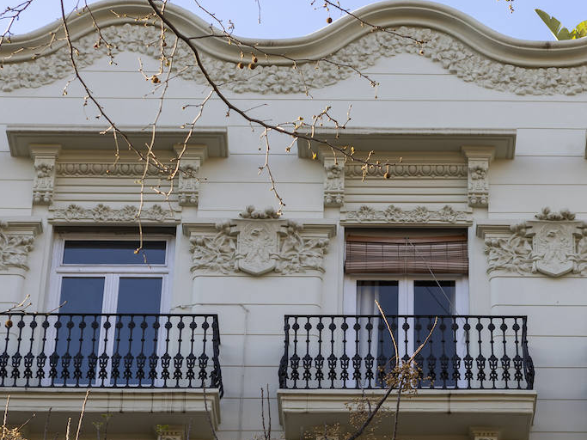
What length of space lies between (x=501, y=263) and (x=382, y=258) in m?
1.23

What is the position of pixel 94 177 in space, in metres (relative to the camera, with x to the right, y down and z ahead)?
(-2.04, -0.44, 15.99)

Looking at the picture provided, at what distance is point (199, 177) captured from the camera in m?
15.9

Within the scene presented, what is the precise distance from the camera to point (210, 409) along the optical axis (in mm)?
13852

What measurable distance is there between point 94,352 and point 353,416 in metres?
3.27

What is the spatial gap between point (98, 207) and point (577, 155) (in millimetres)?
4929

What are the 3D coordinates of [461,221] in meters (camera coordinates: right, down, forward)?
(1.70, 0.01, 15.56)

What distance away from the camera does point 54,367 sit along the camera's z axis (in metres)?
14.4

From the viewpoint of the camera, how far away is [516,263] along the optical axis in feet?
49.9

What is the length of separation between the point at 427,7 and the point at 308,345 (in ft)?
14.0

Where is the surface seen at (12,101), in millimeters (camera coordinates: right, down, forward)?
(-2950, -1245, 16443)

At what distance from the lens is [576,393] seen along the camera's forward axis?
14.4 metres

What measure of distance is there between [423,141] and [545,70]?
1.80 m

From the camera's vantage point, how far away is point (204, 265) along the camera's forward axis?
1534cm

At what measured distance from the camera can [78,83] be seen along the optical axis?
16.2 meters

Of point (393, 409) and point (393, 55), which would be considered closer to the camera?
point (393, 409)

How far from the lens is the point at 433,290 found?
50.9 feet

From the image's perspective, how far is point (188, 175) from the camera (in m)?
15.8

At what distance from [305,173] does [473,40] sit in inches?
94.3
